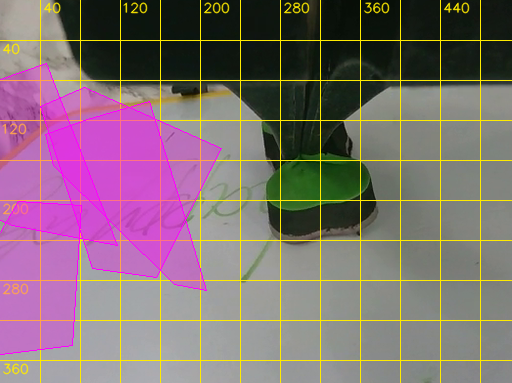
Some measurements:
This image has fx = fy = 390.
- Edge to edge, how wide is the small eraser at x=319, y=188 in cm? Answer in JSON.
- {"answer_cm": 3.6}
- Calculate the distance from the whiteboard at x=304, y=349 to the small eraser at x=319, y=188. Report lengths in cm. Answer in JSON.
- {"answer_cm": 5.2}
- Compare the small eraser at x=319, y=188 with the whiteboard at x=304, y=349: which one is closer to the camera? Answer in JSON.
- {"answer": "whiteboard"}
